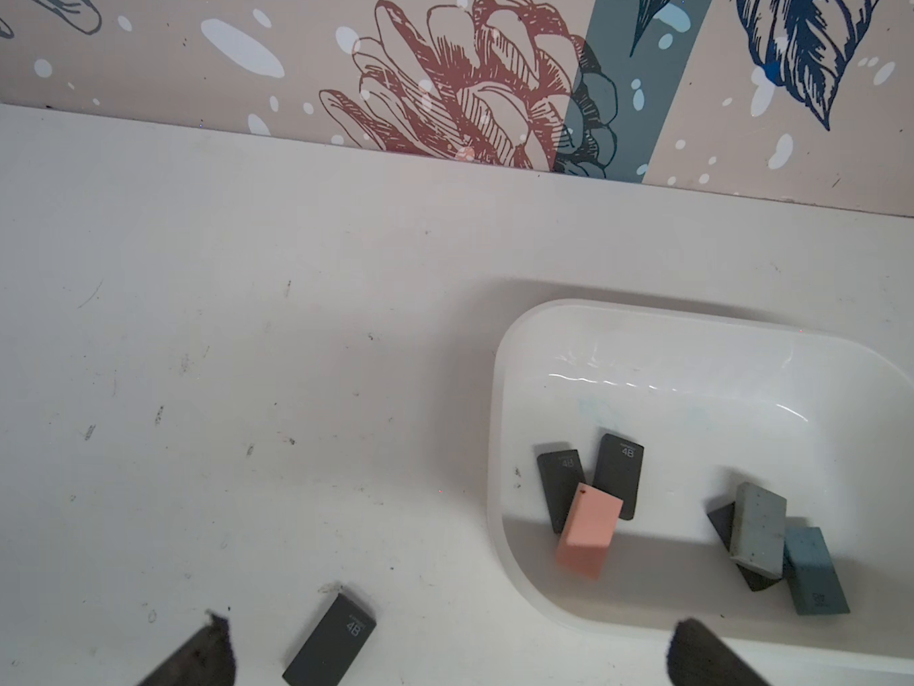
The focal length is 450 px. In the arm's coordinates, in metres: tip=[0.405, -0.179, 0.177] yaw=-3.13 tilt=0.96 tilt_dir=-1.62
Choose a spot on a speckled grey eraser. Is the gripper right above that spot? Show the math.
Speckled grey eraser: at (758, 526)
Spot straight below the gripper: (417, 642)
Gap right in the image: about 0.192 m
Gap up in the image: about 0.054 m
Image right, in the arm's axes = (cos(yaw), sin(yaw)) = (cos(-3.13), sin(-3.13)) = (-1.000, -0.012)
Image up, in the arm's axes = (-sin(yaw), cos(yaw)) = (0.012, -1.000)
Move = gap right * image right + gap up * image up = 0.192 * (-1.000, -0.012) + 0.054 * (0.012, -1.000) = (-0.191, -0.056) m
Target = tip + move = (0.405, -0.179) + (-0.191, -0.056) = (0.214, -0.235) m
Distance to move = sqrt((-0.191)^2 + (-0.056)^2) = 0.199 m
Lined up (within 0.02 m)? 0.199 >= 0.02, so no
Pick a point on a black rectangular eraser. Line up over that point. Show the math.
Black rectangular eraser: at (330, 650)
Spot straight below the gripper: (417, 642)
Gap right in the image: about -0.044 m
Gap up in the image: about -0.003 m
Image right, in the arm's axes = (cos(yaw), sin(yaw)) = (cos(-3.13), sin(-3.13)) = (-1.000, -0.012)
Image up, in the arm's axes = (-sin(yaw), cos(yaw)) = (0.012, -1.000)
Move = gap right * image right + gap up * image up = -0.044 * (-1.000, -0.012) + (-0.003) * (0.012, -1.000) = (0.044, 0.004) m
Target = tip + move = (0.405, -0.179) + (0.044, 0.004) = (0.449, -0.175) m
Distance to move = sqrt(0.044^2 + 0.004^2) = 0.044 m
Lined up already (within 0.02 m)? 0.044 >= 0.02, so no
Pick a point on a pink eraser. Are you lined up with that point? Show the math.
Pink eraser: at (591, 536)
Spot straight below the gripper: (417, 642)
Gap right in the image: about 0.094 m
Gap up in the image: about 0.049 m
Image right, in the arm's axes = (cos(yaw), sin(yaw)) = (cos(-3.13), sin(-3.13)) = (-1.000, -0.012)
Image up, in the arm's axes = (-sin(yaw), cos(yaw)) = (0.012, -1.000)
Move = gap right * image right + gap up * image up = 0.094 * (-1.000, -0.012) + 0.049 * (0.012, -1.000) = (-0.093, -0.050) m
Target = tip + move = (0.405, -0.179) + (-0.093, -0.050) = (0.312, -0.229) m
Distance to move = sqrt((-0.093)^2 + (-0.050)^2) = 0.106 m
Lined up (within 0.02 m)? 0.106 >= 0.02, so no
